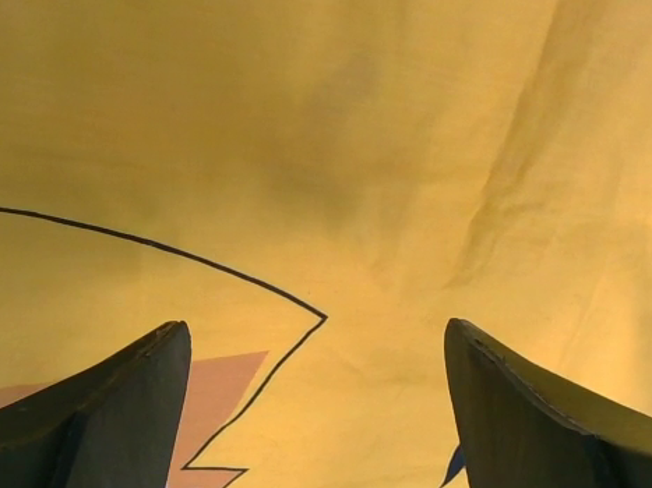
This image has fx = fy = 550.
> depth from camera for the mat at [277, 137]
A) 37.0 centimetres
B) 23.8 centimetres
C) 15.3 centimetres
C
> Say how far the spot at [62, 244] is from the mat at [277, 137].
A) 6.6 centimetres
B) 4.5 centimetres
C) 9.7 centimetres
A
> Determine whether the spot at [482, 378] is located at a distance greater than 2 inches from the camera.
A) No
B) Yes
B
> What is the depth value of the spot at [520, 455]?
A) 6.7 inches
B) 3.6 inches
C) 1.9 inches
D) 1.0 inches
B
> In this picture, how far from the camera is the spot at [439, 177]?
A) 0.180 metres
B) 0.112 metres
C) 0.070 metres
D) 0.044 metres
A
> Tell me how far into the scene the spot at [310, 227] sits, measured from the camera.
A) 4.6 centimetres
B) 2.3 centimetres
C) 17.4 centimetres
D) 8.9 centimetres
C
